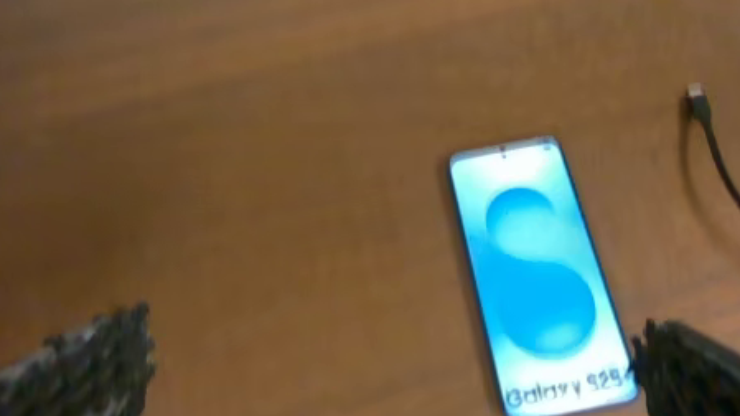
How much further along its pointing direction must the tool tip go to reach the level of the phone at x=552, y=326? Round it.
16 cm.
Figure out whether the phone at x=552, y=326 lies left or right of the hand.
Right.
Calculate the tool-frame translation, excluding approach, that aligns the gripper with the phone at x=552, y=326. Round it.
Right: 8 cm, down: 15 cm.
